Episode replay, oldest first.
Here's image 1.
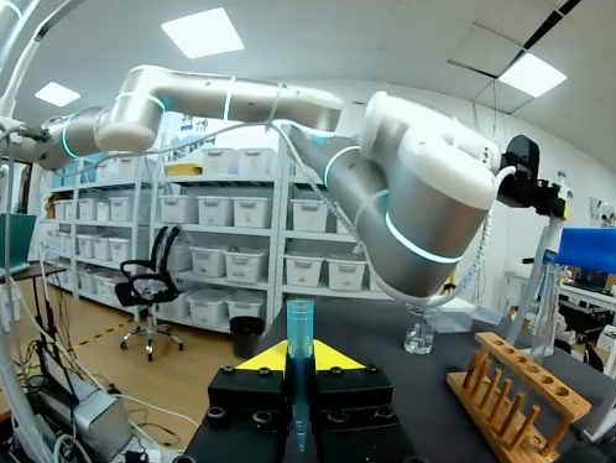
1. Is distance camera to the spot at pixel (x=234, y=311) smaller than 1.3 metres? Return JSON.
{"answer": false}
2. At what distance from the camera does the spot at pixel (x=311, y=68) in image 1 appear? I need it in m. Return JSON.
{"answer_m": 2.33}
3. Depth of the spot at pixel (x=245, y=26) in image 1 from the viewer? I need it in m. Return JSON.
{"answer_m": 1.65}
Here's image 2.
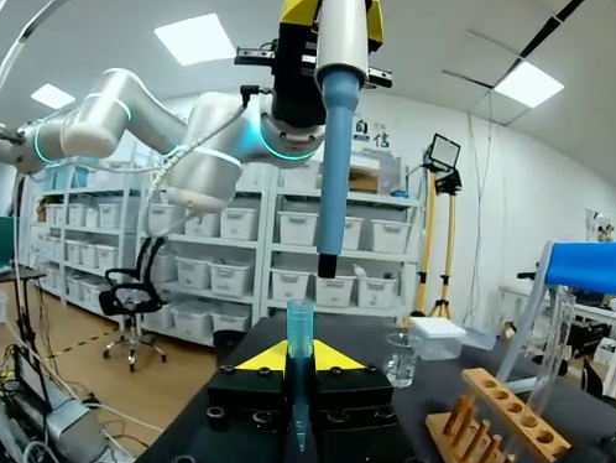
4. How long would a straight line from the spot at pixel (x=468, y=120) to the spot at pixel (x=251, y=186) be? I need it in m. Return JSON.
{"answer_m": 2.46}
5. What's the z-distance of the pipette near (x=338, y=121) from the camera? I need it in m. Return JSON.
{"answer_m": 0.10}
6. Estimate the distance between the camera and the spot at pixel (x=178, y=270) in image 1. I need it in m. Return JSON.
{"answer_m": 2.05}
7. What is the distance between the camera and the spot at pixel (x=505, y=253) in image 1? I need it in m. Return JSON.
{"answer_m": 2.27}
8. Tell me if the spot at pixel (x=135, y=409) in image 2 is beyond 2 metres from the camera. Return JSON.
{"answer": false}
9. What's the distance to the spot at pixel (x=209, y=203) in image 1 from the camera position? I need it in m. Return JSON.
{"answer_m": 2.01}
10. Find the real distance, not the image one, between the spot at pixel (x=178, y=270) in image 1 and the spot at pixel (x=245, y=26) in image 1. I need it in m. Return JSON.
{"answer_m": 2.19}
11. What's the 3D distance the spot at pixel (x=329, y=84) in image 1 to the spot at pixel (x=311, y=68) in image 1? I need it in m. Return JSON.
{"answer_m": 0.27}
